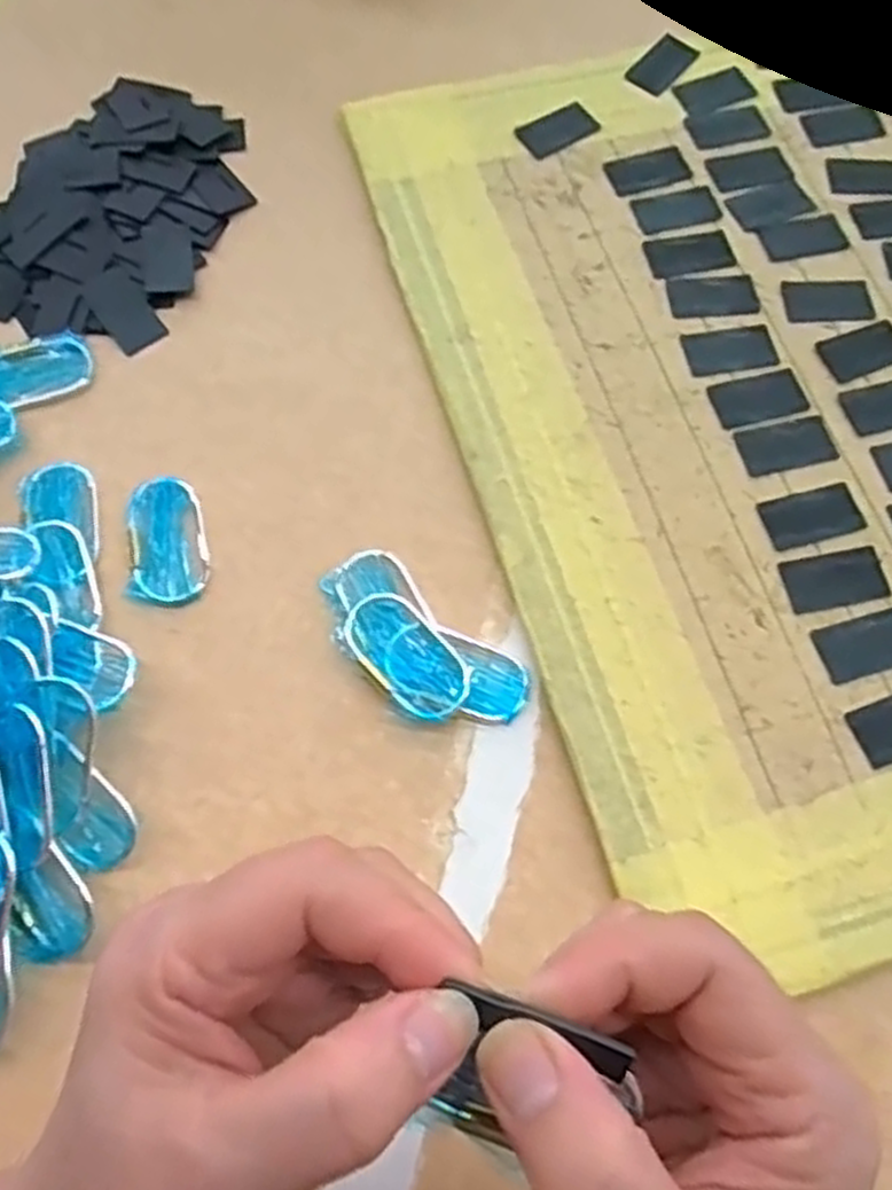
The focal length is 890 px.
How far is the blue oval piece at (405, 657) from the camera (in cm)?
35.7
